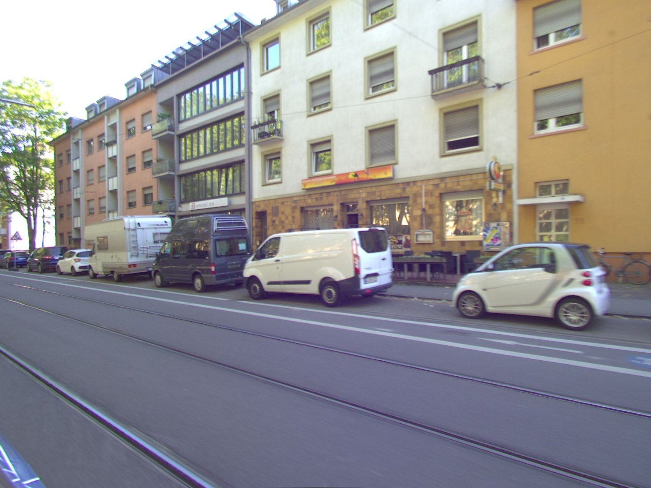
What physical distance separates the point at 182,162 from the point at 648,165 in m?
25.8

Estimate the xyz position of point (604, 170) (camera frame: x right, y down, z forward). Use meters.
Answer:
(8.63, -2.22, 12.66)

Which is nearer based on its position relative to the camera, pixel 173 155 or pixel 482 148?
pixel 482 148

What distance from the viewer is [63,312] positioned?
9.26m

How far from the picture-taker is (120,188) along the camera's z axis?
1367 inches

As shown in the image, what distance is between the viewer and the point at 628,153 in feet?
40.3

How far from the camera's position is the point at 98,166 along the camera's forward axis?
38.0 meters

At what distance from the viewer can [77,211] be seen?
4219 cm

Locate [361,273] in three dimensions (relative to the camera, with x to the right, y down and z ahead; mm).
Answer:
(903, 702, 10088)

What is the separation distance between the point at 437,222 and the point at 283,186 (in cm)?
913

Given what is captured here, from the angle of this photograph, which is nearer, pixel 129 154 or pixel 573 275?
pixel 573 275

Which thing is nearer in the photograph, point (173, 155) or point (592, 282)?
point (592, 282)

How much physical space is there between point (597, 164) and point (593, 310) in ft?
25.5

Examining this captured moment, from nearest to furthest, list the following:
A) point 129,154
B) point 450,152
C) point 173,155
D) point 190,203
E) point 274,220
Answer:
1. point 450,152
2. point 274,220
3. point 190,203
4. point 173,155
5. point 129,154

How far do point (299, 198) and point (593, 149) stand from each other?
505 inches

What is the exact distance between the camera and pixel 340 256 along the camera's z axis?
403 inches

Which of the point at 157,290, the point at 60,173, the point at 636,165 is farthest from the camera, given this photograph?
the point at 60,173

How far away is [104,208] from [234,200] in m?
19.8

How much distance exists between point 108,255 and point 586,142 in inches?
783

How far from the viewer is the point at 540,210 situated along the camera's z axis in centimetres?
1412

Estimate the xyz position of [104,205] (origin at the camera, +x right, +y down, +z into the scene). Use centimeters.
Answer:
(-2052, -342, 3738)

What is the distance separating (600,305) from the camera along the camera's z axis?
6989mm

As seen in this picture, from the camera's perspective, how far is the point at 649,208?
1199 centimetres
